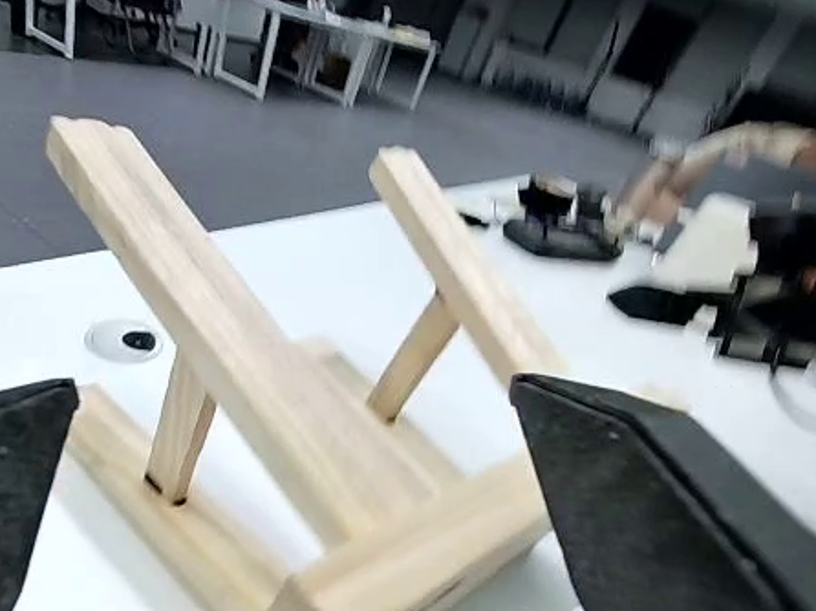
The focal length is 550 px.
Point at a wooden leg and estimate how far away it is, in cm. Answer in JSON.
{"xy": [185, 414], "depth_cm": 24.6}
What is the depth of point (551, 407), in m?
0.086
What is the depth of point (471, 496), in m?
0.198
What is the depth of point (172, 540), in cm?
26.4
